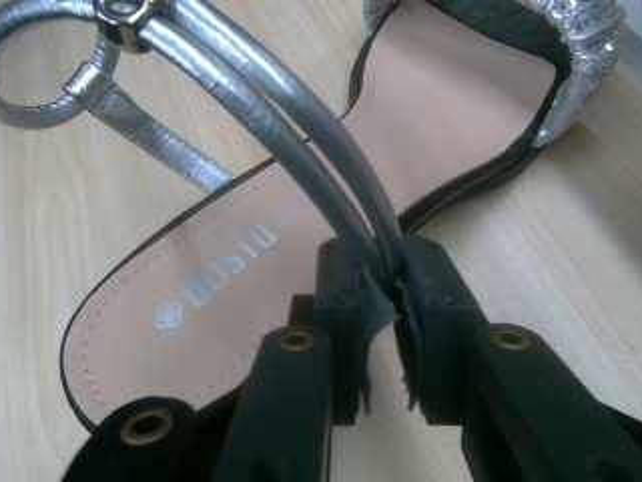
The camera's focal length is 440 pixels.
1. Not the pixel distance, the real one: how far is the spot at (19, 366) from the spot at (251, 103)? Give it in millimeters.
160 mm
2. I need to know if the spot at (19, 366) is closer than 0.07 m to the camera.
no
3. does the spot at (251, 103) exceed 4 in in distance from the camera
no
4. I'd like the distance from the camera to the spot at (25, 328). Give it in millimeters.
176 mm
